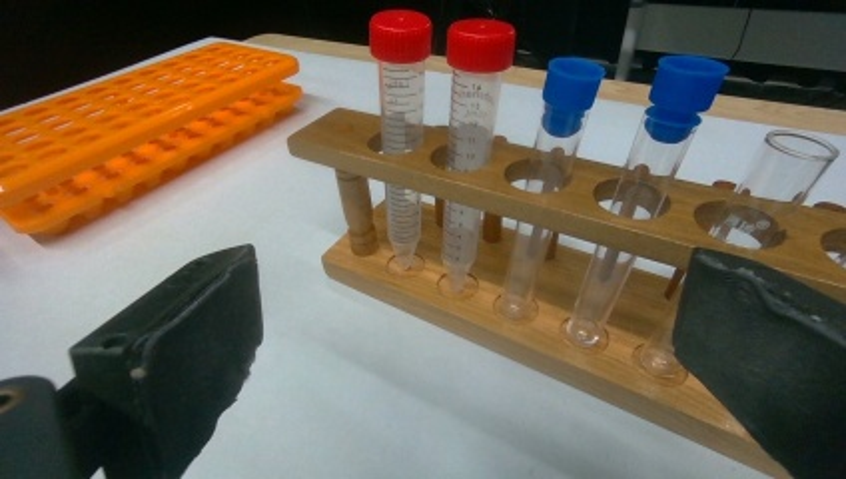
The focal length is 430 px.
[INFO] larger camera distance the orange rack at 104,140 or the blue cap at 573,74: orange rack
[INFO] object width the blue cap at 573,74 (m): 0.015
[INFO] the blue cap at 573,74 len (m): 0.023
